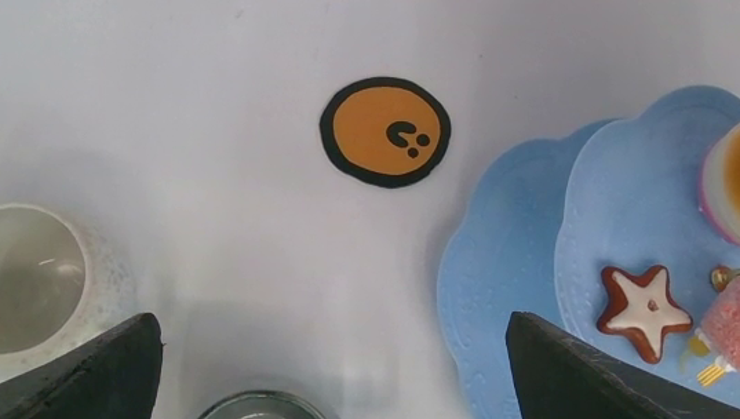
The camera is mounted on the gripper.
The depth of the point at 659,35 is 481 millimeters.
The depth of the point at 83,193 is 370 millimeters.
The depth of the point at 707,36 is 489 millimeters.
